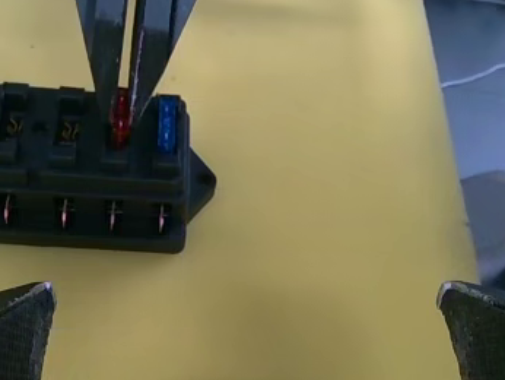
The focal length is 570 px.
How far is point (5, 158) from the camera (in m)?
0.16
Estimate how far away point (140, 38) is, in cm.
15.6
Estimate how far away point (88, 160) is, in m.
0.17
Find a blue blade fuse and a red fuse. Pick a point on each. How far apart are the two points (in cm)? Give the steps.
Blue blade fuse: pixel (168, 103), depth ≈ 17.4 cm
Red fuse: pixel (123, 107), depth ≈ 16.6 cm
Difference in the image plane ≈ 1.3 cm
Depth difference = 17.4 − 16.6 = 0.8 cm
Straight-line distance = √(difference in the image plane² + depth difference²) = √(1.3² + 0.8²) = 1.5 cm
